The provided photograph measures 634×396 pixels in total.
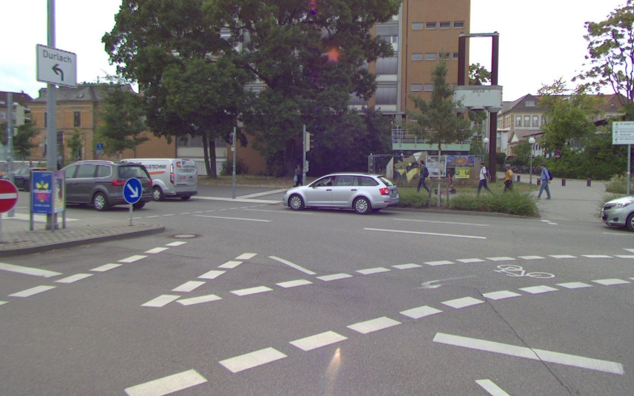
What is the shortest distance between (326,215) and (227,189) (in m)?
13.2

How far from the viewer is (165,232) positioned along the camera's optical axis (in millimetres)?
10284

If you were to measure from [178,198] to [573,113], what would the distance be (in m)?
42.8

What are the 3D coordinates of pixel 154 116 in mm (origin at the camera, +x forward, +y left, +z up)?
(33273, 12069, 5804)

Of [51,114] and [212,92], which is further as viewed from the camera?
[51,114]

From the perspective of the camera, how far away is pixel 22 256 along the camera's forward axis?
7.53 m

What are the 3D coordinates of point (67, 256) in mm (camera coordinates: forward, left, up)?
(7519, 4128, -930)

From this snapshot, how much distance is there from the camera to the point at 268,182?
30565 millimetres

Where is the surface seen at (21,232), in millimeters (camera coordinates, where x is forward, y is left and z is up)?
(8545, 5556, -627)

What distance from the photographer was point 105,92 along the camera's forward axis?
85.9ft

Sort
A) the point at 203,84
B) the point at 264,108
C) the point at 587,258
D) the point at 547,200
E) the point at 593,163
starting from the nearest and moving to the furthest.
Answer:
the point at 587,258 → the point at 547,200 → the point at 203,84 → the point at 264,108 → the point at 593,163

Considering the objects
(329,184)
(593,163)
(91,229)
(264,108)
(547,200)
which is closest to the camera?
(91,229)

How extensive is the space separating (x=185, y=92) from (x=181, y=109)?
1069 mm

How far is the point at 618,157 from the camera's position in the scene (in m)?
42.7

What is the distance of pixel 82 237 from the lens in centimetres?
883

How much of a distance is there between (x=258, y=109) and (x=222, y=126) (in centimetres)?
283

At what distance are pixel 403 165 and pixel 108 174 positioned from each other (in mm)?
18215

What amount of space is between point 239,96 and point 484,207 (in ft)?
55.3

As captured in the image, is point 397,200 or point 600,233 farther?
point 397,200

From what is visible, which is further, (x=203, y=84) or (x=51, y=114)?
(x=51, y=114)

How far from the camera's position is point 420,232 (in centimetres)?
1119

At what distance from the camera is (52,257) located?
738 cm

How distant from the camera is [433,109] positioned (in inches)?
677
